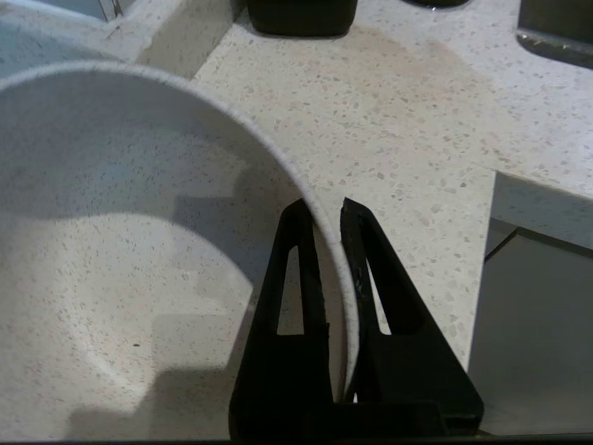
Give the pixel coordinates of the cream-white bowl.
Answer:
(83,246)

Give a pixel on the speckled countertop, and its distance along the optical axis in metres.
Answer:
(391, 112), 0.226 metres

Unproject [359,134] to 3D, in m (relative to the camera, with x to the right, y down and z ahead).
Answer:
(0.033, -0.047, 0.217)

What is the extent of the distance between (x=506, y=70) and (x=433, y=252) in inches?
5.48

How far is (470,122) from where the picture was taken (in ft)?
0.735

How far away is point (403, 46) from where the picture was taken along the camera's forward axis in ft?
0.830

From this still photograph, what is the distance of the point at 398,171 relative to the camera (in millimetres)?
206

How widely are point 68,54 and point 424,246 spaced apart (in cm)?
18.9

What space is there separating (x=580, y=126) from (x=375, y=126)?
0.117 m

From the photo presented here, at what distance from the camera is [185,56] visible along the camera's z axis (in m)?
0.216

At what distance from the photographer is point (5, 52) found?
0.204m

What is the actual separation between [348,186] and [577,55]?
0.185 m

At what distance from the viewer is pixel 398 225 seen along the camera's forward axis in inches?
7.51

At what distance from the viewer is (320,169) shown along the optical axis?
20.5 cm

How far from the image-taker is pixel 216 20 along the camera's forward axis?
23.5 centimetres

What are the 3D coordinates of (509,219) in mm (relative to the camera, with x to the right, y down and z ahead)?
(125, -2, 236)

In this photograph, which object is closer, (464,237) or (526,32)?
(464,237)

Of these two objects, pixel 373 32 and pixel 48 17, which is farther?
pixel 373 32
